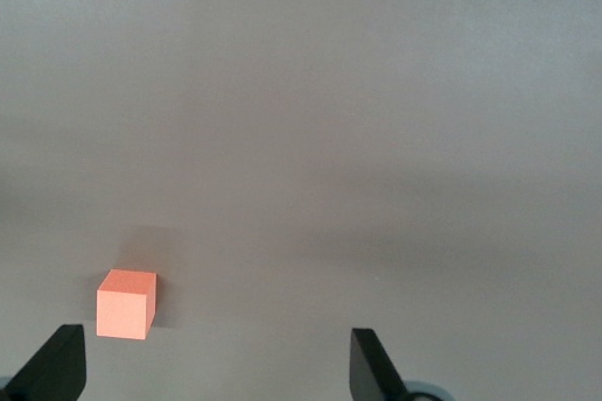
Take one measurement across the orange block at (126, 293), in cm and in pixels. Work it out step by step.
Actual size ≈ 8.2 cm
Endpoints: (123, 336), (128, 270)
Size in the image = √((128 − 123)² + (336 − 270)²) = 66 px
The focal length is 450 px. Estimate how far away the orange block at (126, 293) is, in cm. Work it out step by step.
Depth = focal length × actual size ÷ size in the image = 450 × 8.2 ÷ 66 = 55.9 cm
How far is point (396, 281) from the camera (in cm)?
60.1
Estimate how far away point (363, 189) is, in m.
0.569
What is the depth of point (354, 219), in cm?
57.9
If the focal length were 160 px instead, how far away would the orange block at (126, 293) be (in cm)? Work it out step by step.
Depth = focal length × actual size ÷ size in the image = 160 × 8.2 ÷ 66 = 19.9 cm
